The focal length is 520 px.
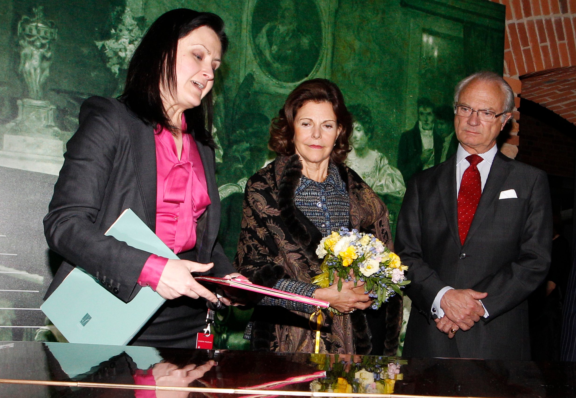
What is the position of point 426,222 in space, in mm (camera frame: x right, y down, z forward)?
(811, 139, 3039)

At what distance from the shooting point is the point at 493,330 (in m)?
2.76

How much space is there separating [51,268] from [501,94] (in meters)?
3.11

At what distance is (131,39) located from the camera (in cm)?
375

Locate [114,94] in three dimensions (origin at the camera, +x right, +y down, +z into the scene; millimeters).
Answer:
(-1244, -750, 3725)

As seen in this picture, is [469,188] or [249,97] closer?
[469,188]

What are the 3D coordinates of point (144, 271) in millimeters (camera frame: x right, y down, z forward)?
(-453, 228, 1638)

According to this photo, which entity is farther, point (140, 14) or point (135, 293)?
point (140, 14)

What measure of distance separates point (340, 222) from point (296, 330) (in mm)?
639

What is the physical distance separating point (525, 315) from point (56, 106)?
10.6ft

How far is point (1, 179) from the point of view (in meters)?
3.36

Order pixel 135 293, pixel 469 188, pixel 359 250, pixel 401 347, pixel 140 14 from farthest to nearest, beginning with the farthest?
pixel 401 347 > pixel 140 14 > pixel 469 188 > pixel 359 250 > pixel 135 293

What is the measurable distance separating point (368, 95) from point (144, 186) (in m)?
3.33

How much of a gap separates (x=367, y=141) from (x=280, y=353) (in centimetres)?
349

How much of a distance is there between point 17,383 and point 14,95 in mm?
2756

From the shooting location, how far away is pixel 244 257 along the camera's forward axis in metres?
2.74

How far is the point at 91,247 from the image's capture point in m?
1.63

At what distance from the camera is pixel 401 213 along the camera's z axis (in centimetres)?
320

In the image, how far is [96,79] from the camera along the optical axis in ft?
12.0

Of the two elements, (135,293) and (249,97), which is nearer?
(135,293)

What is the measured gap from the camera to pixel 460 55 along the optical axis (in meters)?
5.28

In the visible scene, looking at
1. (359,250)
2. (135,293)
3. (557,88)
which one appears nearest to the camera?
(135,293)

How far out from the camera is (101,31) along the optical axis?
11.9 ft
